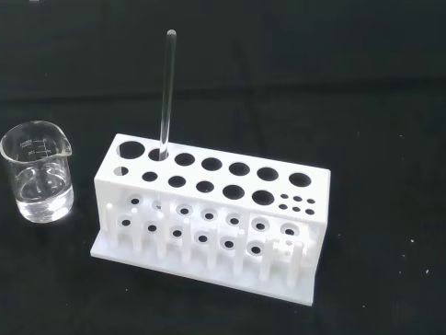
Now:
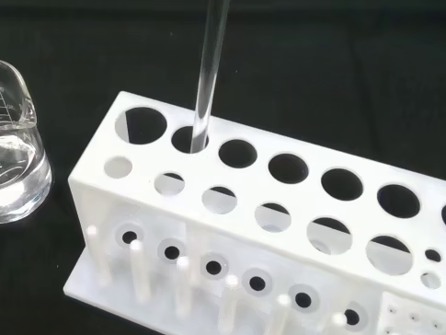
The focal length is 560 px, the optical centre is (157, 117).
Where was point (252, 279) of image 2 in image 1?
[200, 237]
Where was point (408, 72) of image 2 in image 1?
[286, 120]
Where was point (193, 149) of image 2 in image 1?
[160, 159]
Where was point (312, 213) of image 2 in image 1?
[224, 183]
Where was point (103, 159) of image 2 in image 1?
[112, 168]
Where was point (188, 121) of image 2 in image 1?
[157, 146]
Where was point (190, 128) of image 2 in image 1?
[158, 149]
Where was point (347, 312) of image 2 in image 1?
[253, 248]
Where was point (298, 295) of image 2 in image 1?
[226, 242]
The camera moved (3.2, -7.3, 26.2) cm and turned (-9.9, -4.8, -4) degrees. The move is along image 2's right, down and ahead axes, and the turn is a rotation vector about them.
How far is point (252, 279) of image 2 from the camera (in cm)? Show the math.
Same point in image 1: (200, 237)
Lens distortion: small
With the camera's turn undone = (200, 237) rotated by (9.9, 4.8, 4) degrees = (241, 143)
Disparity in y = 143 - 279 = -136 px
Pixels from centre = 143 - 117 = 26 px
Depth = (focal length * move down - pixels from centre * move ahead) / disparity = (560 * (-7.3) - 26 * 26.2) / (-136) = (-4088 - 681.2) / (-136) = -4769.2 / (-136) = 35.1 cm
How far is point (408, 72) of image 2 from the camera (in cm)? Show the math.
Same point in image 1: (286, 120)
Lens distortion: small
With the camera's turn undone = (286, 120) rotated by (9.9, 4.8, 4) degrees = (342, 32)
Disparity in x = 342 - 408 = -66 px
Pixels from centre = 342 - 157 = 185 px
Depth = (focal length * move right - pixels from centre * move ahead) / disparity = (560 * 3.2 - 185 * 26.2) / (-66) = (1792 - 4847) / (-66) = -3055 / (-66) = 46.3 cm
